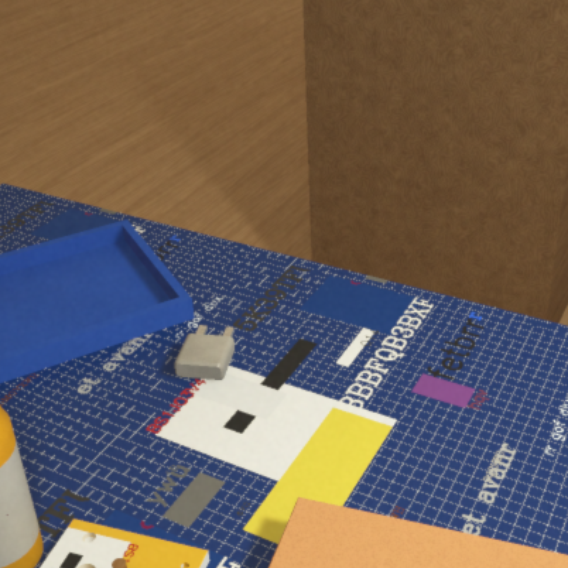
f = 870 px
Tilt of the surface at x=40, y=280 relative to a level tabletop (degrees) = 0
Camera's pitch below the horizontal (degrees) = 33
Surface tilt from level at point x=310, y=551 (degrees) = 0
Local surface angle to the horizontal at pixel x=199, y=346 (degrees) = 0
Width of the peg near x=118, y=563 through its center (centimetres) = 0.8
